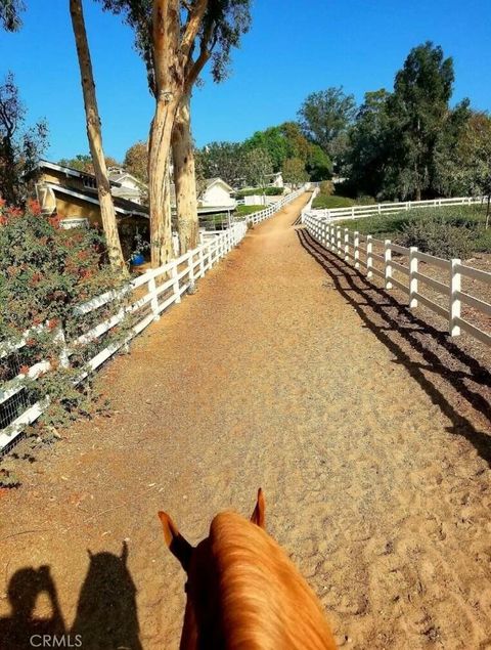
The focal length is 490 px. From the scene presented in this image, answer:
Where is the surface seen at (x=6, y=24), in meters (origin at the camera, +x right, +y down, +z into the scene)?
(-7.41, -9.33, 15.20)

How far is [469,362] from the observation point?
20.5ft

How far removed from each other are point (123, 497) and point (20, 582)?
1.11 meters

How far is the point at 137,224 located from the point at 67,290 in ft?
69.8

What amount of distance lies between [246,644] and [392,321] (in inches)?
325

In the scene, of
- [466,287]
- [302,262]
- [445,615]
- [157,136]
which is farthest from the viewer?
[302,262]

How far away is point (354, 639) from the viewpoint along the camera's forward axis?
2.74 meters

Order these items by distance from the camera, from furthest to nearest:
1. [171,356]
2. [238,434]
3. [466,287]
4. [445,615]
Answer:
[466,287] → [171,356] → [238,434] → [445,615]

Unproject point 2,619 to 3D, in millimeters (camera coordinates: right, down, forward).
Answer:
(-1473, 1786, 2973)

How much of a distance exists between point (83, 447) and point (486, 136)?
94.0 ft

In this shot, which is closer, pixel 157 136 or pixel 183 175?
pixel 157 136

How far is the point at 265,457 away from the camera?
15.7 ft

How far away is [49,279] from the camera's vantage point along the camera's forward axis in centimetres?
531

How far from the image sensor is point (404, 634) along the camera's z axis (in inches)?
108

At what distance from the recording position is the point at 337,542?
3498 mm

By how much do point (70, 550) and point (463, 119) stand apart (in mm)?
55648

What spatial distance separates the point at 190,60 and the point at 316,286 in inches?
440

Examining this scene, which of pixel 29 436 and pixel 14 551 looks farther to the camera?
pixel 29 436

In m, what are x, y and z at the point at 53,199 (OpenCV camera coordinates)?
(-9.23, -6.06, 23.59)

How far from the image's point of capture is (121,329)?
7125mm

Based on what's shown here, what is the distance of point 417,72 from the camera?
162ft

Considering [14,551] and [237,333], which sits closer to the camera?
[14,551]

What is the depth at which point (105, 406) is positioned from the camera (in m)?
6.07
